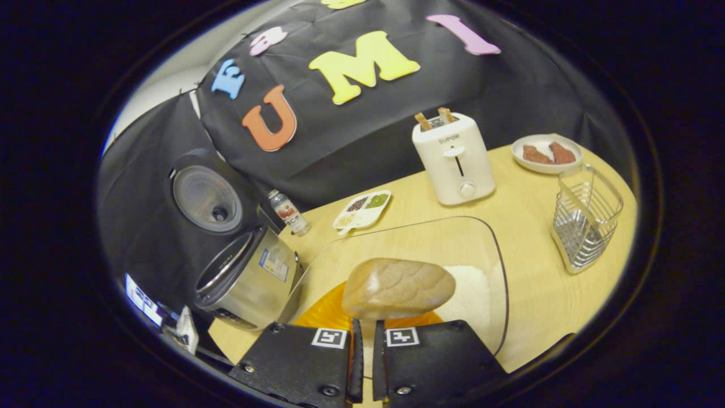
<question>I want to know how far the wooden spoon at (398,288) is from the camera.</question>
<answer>7.3 centimeters</answer>
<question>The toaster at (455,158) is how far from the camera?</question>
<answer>27.1 centimeters</answer>
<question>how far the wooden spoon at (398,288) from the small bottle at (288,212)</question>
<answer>54.8 centimeters</answer>
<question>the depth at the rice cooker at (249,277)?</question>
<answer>20.8 centimeters</answer>
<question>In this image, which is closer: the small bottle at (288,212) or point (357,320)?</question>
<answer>point (357,320)</answer>
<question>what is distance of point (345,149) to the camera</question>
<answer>66.8 centimeters</answer>
